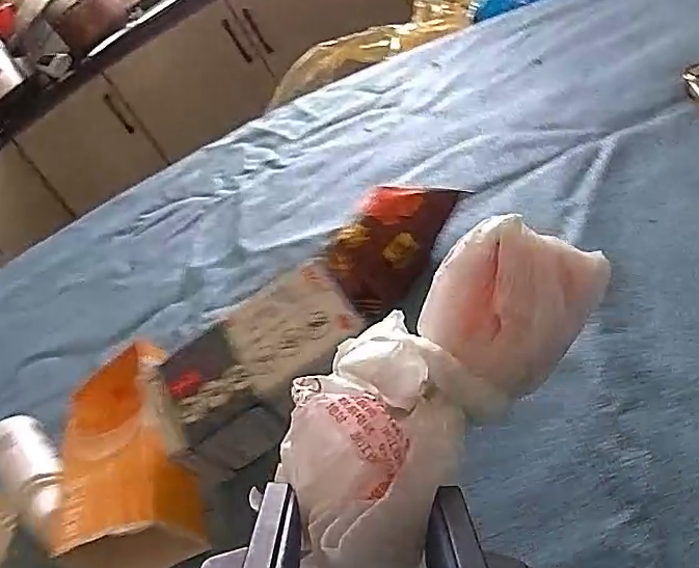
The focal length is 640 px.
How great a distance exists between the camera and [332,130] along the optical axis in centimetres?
42.3

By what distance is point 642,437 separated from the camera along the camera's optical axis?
0.515ft

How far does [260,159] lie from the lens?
44.5 cm

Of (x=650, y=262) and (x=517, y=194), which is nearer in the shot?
(x=650, y=262)

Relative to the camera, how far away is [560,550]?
0.473ft

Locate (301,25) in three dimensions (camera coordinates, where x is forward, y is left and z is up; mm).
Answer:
(1419, 112, 613)

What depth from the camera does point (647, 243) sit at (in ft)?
0.689

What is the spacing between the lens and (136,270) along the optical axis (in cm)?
40.4

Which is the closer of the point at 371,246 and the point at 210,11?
the point at 371,246

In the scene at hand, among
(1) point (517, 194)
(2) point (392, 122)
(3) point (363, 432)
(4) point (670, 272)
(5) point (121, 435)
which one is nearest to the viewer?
(3) point (363, 432)

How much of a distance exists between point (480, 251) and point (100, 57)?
5.366 feet

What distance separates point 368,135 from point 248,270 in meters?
0.124

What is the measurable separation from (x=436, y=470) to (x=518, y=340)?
0.034 metres

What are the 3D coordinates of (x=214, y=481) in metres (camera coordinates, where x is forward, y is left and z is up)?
(0.214, 0.048, -0.069)

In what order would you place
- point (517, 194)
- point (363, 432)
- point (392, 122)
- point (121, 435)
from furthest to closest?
1. point (392, 122)
2. point (517, 194)
3. point (121, 435)
4. point (363, 432)

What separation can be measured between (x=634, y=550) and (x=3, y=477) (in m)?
0.252

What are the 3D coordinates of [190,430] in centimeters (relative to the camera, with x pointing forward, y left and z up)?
(19.7, 5.1, -4.7)

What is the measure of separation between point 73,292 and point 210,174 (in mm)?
135

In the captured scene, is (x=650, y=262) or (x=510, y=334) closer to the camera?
(x=510, y=334)

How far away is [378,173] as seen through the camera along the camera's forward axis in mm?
343

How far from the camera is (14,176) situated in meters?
1.544

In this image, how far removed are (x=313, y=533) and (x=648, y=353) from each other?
0.120 m

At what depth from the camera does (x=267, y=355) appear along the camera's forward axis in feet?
0.665
